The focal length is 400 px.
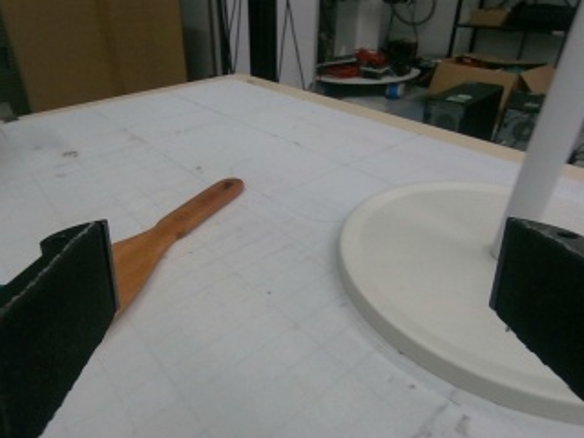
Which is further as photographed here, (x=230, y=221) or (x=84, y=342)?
(x=230, y=221)

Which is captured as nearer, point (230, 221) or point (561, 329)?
point (561, 329)

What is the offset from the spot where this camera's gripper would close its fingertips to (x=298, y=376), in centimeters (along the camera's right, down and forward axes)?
(0.3, 6.9, 7.7)

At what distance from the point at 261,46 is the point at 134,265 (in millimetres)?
1421

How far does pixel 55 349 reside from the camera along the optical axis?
65mm

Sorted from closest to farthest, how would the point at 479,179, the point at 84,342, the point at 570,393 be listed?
the point at 84,342 < the point at 570,393 < the point at 479,179

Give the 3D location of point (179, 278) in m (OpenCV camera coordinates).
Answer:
(-0.072, 0.038, 0.248)

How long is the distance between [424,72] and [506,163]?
3.066 meters

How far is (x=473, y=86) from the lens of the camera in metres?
1.820

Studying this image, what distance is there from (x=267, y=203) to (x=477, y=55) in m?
3.192

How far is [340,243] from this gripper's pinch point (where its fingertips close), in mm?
154

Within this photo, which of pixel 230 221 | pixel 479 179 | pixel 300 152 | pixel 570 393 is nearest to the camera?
pixel 570 393

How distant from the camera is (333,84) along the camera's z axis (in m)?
2.963

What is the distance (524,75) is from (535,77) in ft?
0.286

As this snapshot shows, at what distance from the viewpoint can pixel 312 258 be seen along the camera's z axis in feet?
0.879

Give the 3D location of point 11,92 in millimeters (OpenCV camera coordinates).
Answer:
(-1602, -727, 2133)

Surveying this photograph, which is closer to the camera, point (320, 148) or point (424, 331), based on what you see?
point (424, 331)

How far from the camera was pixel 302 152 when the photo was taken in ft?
1.392

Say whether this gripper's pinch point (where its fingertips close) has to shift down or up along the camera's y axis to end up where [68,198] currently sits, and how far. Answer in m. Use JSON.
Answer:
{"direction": "up", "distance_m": 0.025}

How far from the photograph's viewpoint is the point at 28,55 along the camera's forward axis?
158.7 cm

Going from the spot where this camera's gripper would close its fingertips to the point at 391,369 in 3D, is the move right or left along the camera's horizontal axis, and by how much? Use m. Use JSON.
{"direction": "right", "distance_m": 0.048}

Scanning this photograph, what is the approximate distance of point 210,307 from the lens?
226 millimetres

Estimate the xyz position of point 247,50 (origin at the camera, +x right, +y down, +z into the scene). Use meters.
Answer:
(-0.177, -0.661, 1.541)

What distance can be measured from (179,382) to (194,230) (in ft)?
0.432

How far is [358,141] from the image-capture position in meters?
0.452

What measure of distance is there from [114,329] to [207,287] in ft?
0.190

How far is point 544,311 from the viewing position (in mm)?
82
